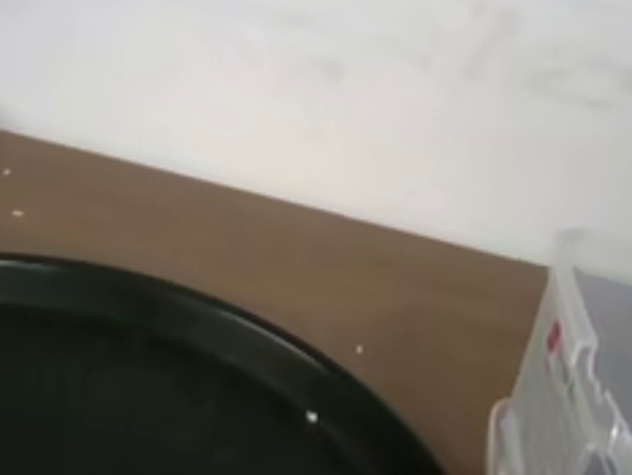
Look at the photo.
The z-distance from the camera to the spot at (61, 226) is 20.8 in.
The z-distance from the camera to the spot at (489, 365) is 19.6 in.
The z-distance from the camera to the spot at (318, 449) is 15.3 in.
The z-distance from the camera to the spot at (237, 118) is 24.6 in.
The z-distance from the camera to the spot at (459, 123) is 24.0 in.
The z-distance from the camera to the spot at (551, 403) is 13.6 in.
